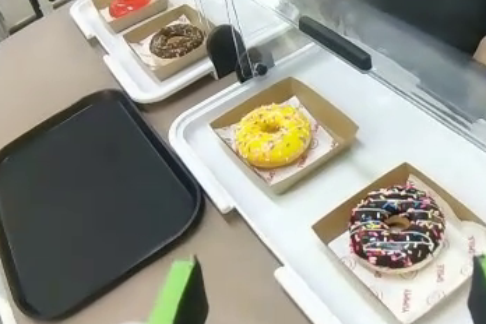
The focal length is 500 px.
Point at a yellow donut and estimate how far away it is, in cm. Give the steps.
Pixel: (275, 130)
Endpoints: (236, 136), (310, 136)
Size in pixels = 310 − 236 = 74 px
Physical size ≈ 8.7 cm
Depth = focal length × physical size ÷ size in pixels = 500 × 8.7 ÷ 74 = 58.8 cm
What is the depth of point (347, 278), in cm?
47.0
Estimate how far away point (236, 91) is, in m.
0.68
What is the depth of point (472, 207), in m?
0.51
